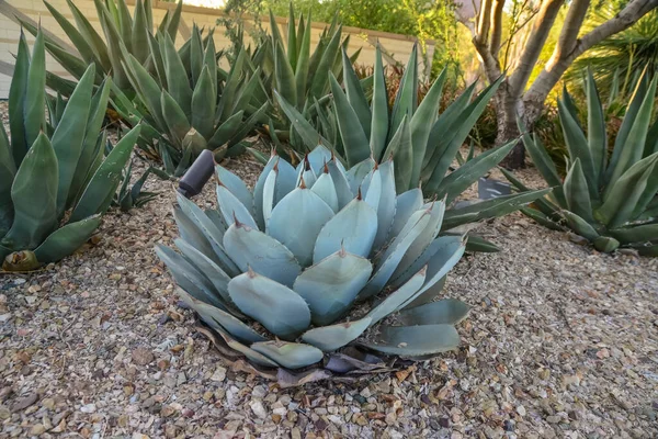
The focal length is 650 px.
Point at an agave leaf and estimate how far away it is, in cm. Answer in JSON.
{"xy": [19, 102], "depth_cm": 159.7}
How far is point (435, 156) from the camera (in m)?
1.980
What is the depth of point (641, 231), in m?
2.177
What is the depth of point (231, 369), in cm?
138.7
